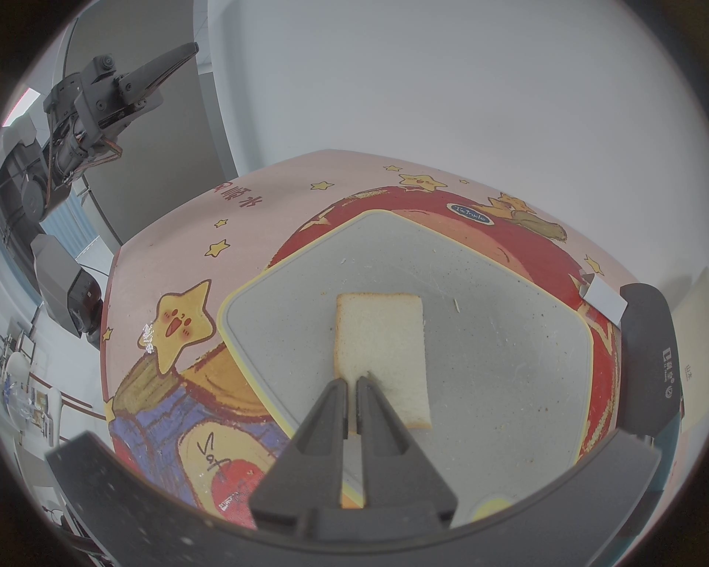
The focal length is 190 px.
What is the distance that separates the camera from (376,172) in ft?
1.077

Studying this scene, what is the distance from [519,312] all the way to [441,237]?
102 millimetres

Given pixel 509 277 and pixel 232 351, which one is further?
pixel 509 277

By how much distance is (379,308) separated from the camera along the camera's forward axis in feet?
0.364

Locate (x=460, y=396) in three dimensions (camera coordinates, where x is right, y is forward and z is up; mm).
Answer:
(58, 88, -62)

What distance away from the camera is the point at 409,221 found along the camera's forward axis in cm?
20.1

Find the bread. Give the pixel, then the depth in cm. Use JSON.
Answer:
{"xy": [381, 343], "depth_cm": 9.9}

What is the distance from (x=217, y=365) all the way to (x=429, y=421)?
13.1 cm

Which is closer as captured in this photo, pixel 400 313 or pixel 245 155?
pixel 400 313

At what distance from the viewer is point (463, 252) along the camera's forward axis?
0.547 ft

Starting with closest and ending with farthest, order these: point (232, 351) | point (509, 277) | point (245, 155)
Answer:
point (232, 351), point (509, 277), point (245, 155)

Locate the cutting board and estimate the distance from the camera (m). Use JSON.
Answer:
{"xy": [502, 348], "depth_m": 0.103}

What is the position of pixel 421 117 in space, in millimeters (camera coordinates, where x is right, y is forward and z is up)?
(140, 306, 345)

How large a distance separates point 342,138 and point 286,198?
0.348 metres

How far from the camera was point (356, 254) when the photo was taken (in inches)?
6.54

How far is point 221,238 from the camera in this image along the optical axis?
199 millimetres

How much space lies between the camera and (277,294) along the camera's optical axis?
0.456 feet

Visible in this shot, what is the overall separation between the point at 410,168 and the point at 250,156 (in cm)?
88.6

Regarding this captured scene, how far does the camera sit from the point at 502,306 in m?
0.124
